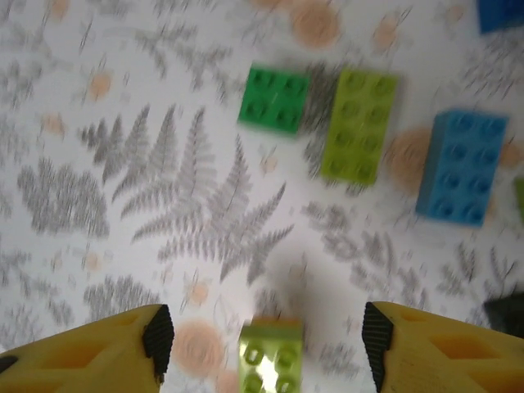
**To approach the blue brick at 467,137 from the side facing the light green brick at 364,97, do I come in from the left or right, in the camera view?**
left

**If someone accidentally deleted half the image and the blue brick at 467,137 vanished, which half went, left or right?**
right

